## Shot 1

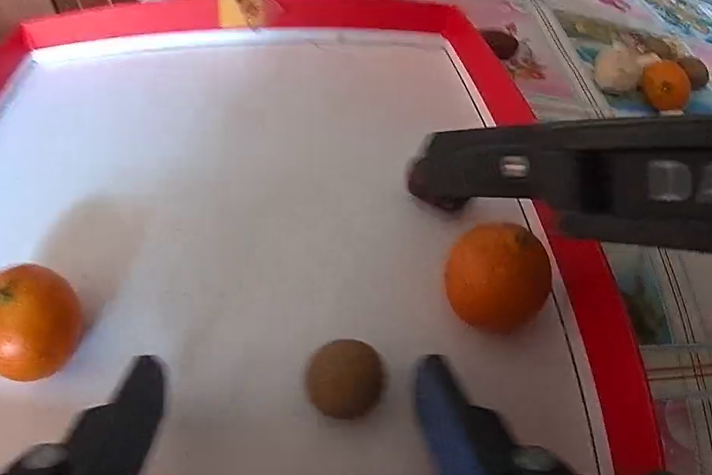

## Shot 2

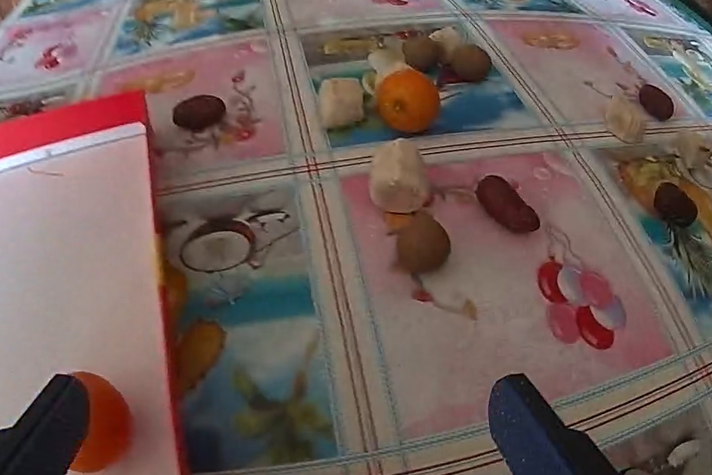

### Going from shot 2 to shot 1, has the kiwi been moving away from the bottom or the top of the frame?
The top

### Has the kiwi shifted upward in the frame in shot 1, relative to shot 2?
No

